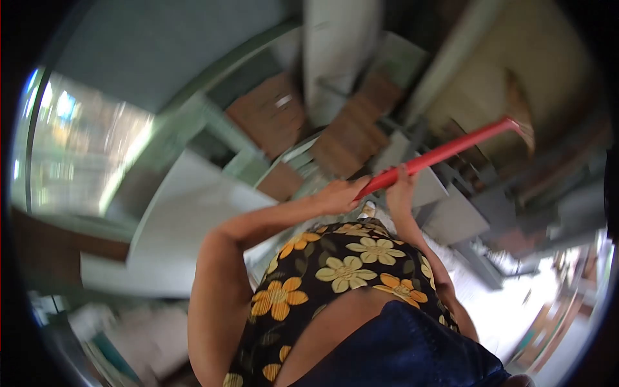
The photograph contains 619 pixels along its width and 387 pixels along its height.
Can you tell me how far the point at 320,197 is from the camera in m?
0.422

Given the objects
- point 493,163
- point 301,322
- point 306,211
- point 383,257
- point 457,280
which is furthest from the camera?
point 457,280

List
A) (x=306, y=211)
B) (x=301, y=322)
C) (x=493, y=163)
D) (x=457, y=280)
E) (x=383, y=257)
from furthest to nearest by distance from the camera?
(x=457, y=280)
(x=493, y=163)
(x=306, y=211)
(x=383, y=257)
(x=301, y=322)

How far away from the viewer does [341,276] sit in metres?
0.236

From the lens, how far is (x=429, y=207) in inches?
39.54

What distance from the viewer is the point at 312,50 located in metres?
0.737

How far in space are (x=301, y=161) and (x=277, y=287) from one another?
3.488 ft

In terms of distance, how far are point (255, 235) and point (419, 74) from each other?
92.2 centimetres

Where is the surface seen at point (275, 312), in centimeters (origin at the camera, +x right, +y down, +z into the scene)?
(-4.3, 12.5, 18.4)

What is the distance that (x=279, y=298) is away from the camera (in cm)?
20.2

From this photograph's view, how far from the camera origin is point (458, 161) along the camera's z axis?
820mm

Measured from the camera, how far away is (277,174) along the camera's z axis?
1.121m

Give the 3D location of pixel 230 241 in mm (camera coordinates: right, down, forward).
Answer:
(-147, 80, 315)

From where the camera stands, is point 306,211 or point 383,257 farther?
point 306,211

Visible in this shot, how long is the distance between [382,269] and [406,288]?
0.043 metres

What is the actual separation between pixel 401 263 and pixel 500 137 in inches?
31.42

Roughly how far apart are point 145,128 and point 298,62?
77.4cm

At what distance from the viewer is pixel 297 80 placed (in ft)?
2.900

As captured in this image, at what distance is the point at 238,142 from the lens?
1045 mm

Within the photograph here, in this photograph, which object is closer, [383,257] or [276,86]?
[383,257]

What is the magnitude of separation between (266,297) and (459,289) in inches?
64.63

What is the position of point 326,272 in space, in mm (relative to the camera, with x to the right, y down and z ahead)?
(13, 99, 241)
